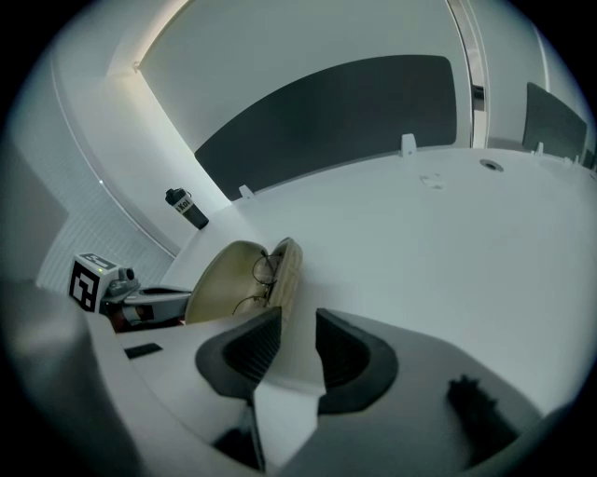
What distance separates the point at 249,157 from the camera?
1.281 ft

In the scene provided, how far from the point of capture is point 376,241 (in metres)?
0.183

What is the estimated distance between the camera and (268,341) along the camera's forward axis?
0.081m

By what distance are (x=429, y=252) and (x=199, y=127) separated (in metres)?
0.862

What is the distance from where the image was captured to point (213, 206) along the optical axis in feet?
2.233

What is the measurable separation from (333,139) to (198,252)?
0.537 m

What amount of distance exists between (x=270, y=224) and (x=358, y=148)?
305mm

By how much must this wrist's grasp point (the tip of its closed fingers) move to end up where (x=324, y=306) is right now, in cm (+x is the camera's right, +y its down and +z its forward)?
(3.4, 2.9, 4.9)

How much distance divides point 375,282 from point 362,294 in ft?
0.069

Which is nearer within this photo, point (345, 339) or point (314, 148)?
point (345, 339)

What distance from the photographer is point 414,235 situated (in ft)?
0.531

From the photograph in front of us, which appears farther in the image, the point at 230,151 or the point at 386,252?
the point at 230,151

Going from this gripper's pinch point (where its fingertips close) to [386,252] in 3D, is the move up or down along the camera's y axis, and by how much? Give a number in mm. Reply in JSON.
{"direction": "up", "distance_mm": 34}

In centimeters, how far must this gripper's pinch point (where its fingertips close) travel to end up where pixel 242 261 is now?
11.8

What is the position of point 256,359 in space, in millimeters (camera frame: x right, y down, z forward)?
(-27, 74, 67)

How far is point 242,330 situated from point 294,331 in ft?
0.350

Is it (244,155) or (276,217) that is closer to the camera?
(276,217)

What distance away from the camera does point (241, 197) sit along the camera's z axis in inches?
20.50

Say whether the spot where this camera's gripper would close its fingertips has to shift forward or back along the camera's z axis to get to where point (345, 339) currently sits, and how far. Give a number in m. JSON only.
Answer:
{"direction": "back", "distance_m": 0.040}

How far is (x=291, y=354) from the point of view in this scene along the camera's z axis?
131mm

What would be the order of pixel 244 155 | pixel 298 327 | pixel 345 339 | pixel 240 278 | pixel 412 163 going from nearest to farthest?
pixel 345 339, pixel 298 327, pixel 240 278, pixel 412 163, pixel 244 155

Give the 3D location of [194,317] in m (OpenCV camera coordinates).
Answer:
(-0.135, 0.101, 0.139)

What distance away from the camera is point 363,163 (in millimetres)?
343

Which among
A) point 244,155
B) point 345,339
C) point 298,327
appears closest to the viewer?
point 345,339

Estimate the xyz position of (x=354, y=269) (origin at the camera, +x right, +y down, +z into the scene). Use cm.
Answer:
(6.8, 4.1, 17.2)

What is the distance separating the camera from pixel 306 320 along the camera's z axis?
15.3 cm

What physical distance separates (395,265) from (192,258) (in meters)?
0.546
